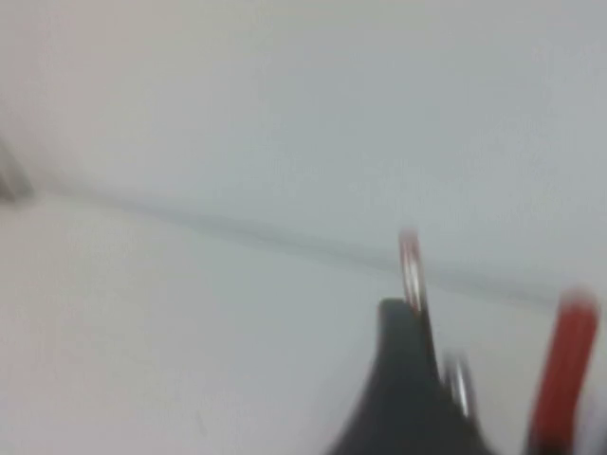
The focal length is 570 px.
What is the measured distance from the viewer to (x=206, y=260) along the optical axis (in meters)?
0.643

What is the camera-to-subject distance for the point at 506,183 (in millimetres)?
438

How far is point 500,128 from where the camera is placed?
418mm

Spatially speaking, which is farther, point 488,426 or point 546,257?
point 546,257

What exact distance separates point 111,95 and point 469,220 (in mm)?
446

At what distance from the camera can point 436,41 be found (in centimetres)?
41.2

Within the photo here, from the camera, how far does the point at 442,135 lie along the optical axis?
44.8 centimetres

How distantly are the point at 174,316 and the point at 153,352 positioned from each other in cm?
5.6

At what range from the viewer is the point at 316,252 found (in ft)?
2.017

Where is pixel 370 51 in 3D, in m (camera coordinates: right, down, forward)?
(0.058, -0.142, 0.448)

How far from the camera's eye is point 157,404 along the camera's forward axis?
0.426m

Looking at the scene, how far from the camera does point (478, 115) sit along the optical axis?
16.61 inches

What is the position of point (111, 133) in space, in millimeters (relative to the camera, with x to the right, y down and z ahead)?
(-233, -128, 728)

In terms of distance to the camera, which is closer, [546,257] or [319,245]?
[546,257]

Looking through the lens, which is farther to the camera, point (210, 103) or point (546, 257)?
point (210, 103)

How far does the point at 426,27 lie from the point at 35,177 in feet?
2.379

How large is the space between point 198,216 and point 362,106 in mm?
302
